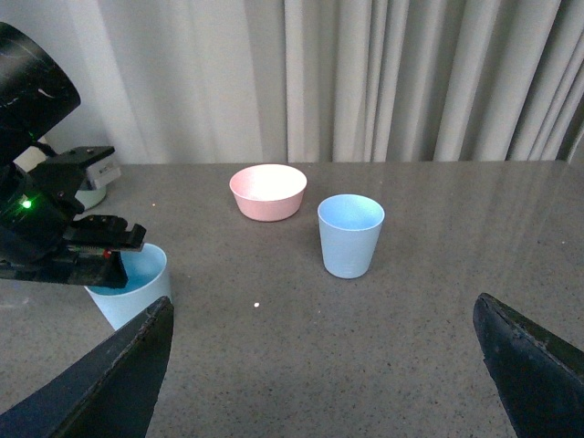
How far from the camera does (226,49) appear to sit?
609 millimetres

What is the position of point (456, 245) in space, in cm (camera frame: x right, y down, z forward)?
(22.8, 3.0, 50.1)

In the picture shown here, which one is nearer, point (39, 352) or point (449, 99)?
point (39, 352)

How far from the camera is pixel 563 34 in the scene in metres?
0.576

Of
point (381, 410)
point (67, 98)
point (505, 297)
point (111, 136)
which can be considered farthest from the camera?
point (111, 136)

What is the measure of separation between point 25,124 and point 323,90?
527 mm

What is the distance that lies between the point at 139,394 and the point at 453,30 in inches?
28.64

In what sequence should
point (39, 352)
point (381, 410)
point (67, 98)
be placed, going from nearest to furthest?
1. point (67, 98)
2. point (381, 410)
3. point (39, 352)

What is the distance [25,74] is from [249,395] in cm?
29.0

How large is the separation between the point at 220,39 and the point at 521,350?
25.23 inches

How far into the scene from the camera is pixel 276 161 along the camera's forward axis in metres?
0.742

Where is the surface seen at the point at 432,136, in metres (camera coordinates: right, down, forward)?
(0.289, -0.178, 0.743)

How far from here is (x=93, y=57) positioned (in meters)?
0.619

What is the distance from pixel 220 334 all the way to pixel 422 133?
22.44 inches

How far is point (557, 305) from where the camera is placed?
0.406 m

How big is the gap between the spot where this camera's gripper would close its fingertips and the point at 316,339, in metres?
0.287

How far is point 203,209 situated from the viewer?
0.583 m

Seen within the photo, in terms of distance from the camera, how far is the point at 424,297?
418mm

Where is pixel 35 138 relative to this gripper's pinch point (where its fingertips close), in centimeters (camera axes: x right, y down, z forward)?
(-16.9, -7.6, 12.5)

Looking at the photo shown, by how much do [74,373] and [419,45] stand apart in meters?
0.692

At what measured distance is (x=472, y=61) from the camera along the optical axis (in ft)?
2.026

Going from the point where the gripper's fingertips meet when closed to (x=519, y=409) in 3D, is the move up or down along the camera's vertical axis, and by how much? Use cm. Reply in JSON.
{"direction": "down", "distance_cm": 2.0}

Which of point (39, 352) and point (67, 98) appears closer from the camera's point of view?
point (67, 98)

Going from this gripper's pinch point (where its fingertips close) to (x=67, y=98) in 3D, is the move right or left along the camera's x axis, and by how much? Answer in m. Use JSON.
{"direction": "left", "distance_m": 0.152}

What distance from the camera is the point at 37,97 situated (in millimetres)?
218

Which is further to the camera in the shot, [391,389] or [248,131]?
[248,131]

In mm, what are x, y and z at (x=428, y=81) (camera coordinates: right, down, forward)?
(247, -257, 654)
